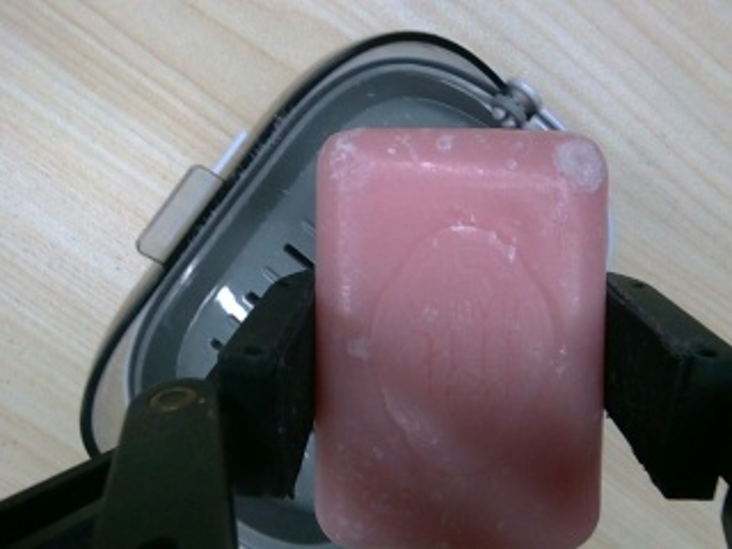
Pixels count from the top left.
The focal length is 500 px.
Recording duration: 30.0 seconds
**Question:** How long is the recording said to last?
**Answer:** 30.0 seconds

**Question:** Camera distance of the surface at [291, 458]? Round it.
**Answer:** 0.08 metres

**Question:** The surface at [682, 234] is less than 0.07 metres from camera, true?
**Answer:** Nope

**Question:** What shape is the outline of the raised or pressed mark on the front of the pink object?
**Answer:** It is roughly oval.

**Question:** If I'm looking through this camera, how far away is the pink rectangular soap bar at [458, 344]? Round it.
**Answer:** 0.08 metres

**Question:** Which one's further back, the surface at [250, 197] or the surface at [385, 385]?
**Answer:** The surface at [250, 197]

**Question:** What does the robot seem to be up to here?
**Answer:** It seems to be picking up an item from a grey container or placing it there.

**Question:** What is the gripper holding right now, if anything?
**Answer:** A pink bar of soap.

